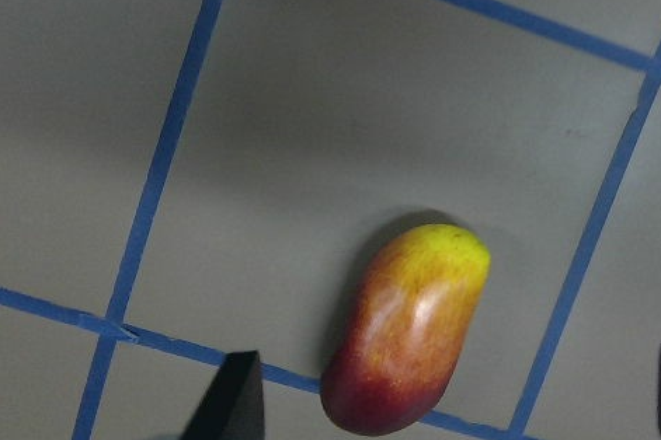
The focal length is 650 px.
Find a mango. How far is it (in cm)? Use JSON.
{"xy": [388, 374], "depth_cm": 31.3}
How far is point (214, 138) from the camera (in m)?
0.344
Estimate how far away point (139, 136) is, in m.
0.342
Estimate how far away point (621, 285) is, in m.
0.371
